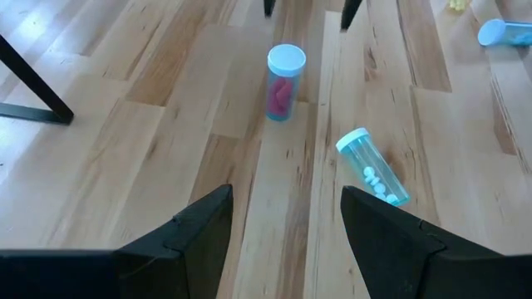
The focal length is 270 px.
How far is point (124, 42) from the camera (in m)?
0.268
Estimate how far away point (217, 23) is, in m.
0.291
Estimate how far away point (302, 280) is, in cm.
17.4
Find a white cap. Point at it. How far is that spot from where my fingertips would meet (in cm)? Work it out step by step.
Where the fingertips would meet: at (292, 199), depth ≈ 11.0 cm
White cap: at (359, 133), depth ≈ 20.1 cm
Forward = object depth - fingertip depth = 20.1 - 11.0 = 9.1 cm
Right of the fingertips ≈ 5.8 cm
Down from the fingertips ≈ -3.3 cm
Straight-line distance = √(forward² + right² + down²) = √(9.1² + 5.8² + (-3.3)²) = 11.3 cm
